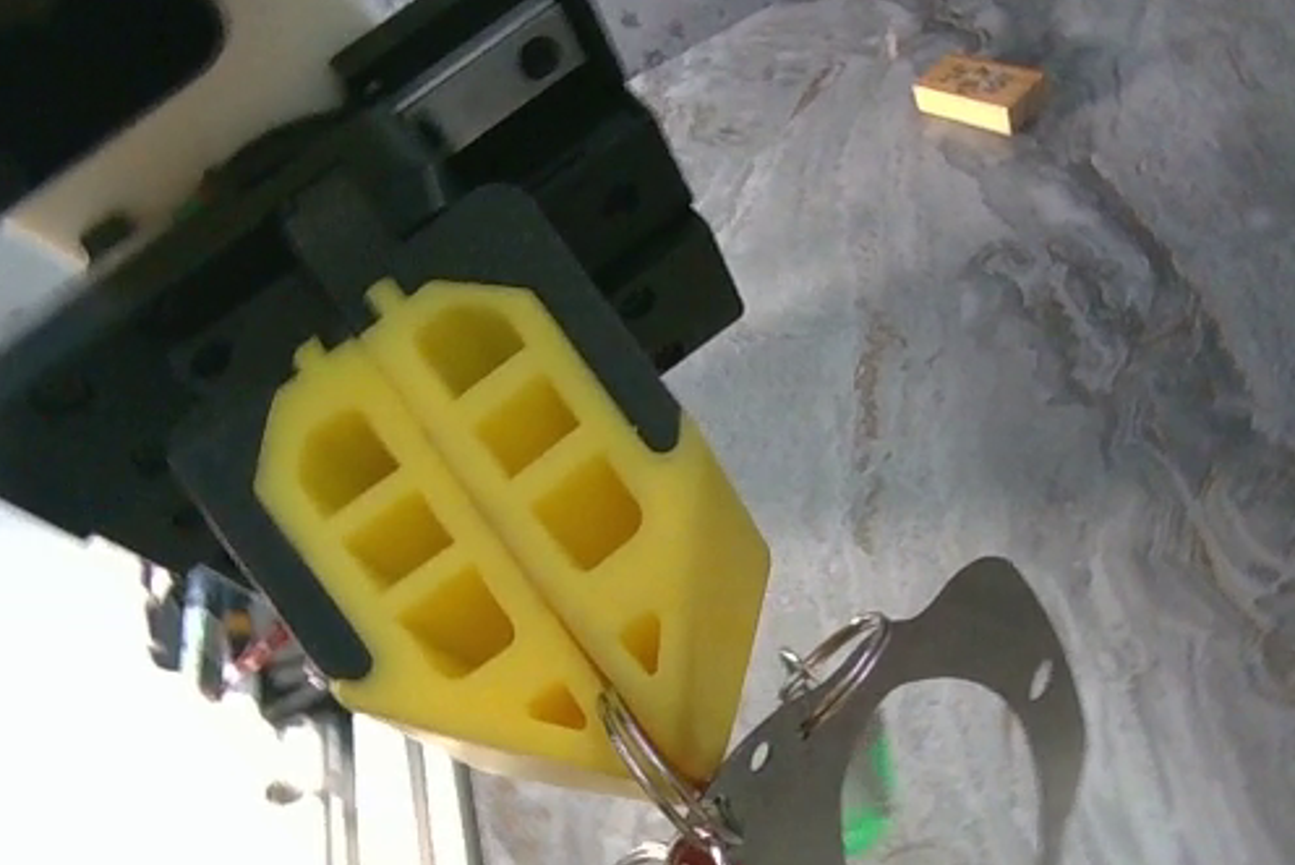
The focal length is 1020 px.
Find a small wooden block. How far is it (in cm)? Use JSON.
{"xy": [985, 95], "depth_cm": 47.8}
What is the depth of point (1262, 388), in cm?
35.3
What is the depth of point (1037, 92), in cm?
47.3
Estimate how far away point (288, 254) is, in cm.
12.7
